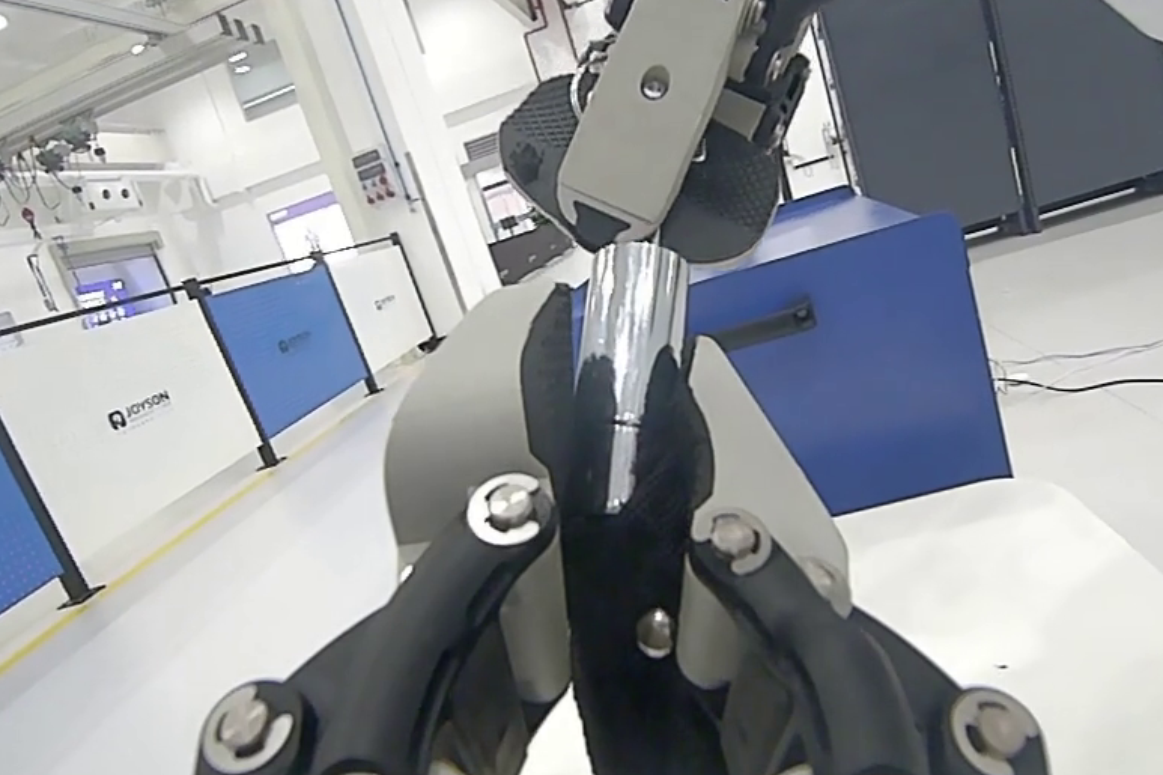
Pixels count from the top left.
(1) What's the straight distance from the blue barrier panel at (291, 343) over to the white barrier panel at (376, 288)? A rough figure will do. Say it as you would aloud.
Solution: one hundred thirty-seven centimetres
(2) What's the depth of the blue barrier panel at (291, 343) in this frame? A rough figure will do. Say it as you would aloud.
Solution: four hundred ninety-six centimetres
